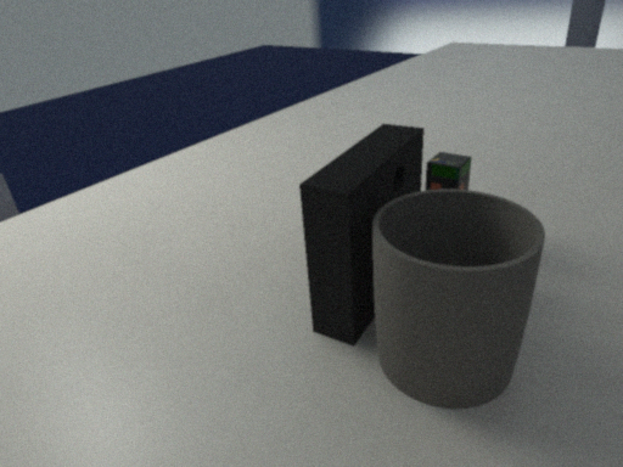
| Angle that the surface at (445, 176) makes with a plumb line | 0 deg |
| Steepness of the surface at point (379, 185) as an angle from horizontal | 90 deg |
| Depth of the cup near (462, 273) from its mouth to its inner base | 102 mm |
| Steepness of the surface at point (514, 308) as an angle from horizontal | 89 deg |
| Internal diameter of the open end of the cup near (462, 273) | 91 mm |
